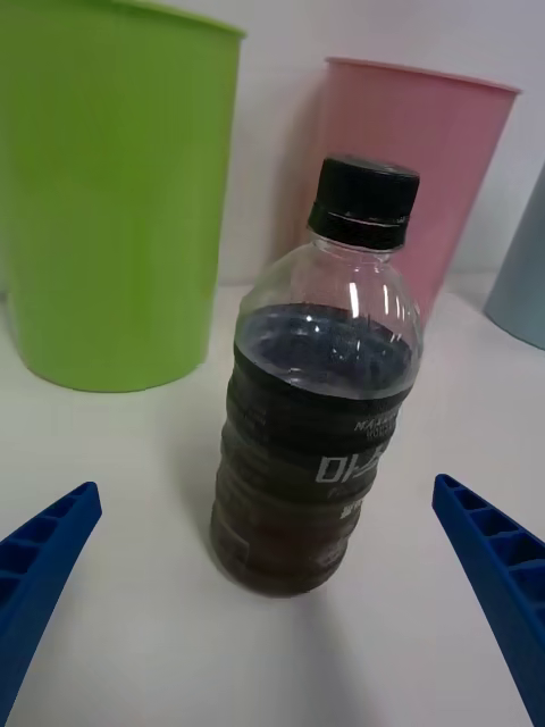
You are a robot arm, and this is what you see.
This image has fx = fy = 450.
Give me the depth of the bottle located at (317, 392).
Roughly 14.1 centimeters from the viewpoint.
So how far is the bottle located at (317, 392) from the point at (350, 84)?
I'd say 30.4 centimeters.
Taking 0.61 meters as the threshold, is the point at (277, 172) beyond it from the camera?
no
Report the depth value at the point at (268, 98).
About 41.0 centimeters from the camera.
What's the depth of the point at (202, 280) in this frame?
Its depth is about 31.5 centimeters.
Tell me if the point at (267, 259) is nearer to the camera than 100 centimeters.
yes
